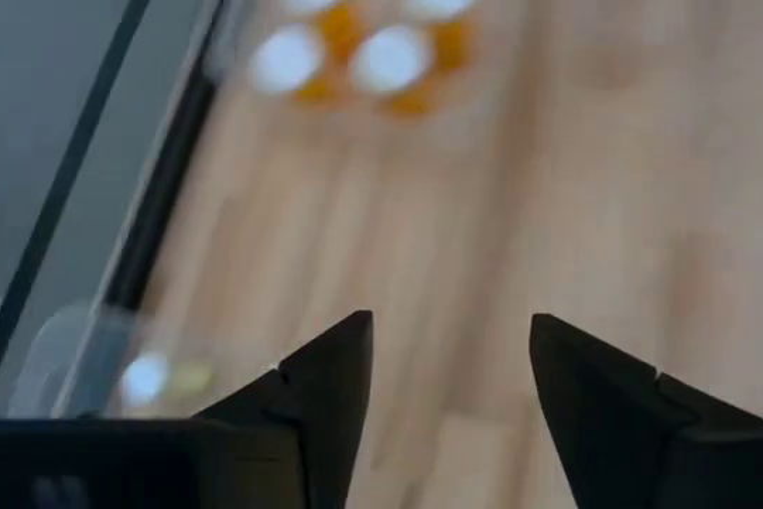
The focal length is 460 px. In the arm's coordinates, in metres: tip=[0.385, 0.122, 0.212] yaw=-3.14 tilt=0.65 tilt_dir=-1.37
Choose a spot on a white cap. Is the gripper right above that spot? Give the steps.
White cap: at (288, 57)
Going straight down, the gripper lands at: (480, 374)
Error right in the image ≈ -0.113 m
Error up in the image ≈ 0.195 m
Image right, in the arm's axes = (cos(yaw), sin(yaw)) = (cos(-3.14), sin(-3.14)) = (-1.000, -0.002)
Image up, in the arm's axes = (-sin(yaw), cos(yaw)) = (0.002, -1.000)
Move = error right × image right + error up × image up = -0.113 × (-1.000, -0.002) + 0.195 × (0.002, -1.000) = (0.113, -0.195) m
New position = tip + move = (0.385, 0.122) + (0.113, -0.195) = (0.498, -0.073) m
Length of the move = √(0.113² + (-0.195)²) = 0.225 m
Lined up (within 0.02 m)? 0.225 ≥ 0.02, so no
